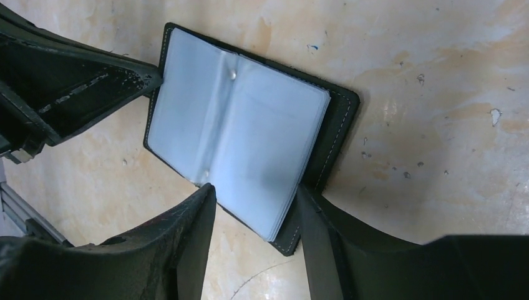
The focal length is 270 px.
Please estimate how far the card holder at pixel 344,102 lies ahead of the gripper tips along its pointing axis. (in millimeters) 22 mm
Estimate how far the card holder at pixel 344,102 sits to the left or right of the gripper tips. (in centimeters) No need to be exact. 4 cm right
